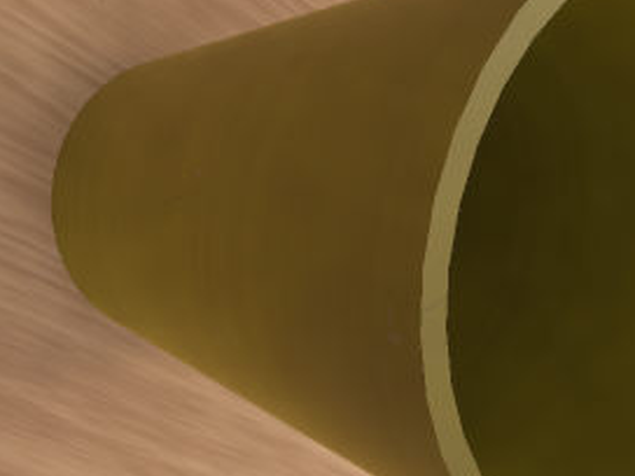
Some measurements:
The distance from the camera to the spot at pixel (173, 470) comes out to 19.5 centimetres.
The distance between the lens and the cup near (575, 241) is 15.9 centimetres.
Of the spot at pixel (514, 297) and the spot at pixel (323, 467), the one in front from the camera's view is the spot at pixel (514, 297).
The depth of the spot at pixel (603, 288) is 15.5 centimetres.
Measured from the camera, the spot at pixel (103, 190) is 15.5 centimetres away.
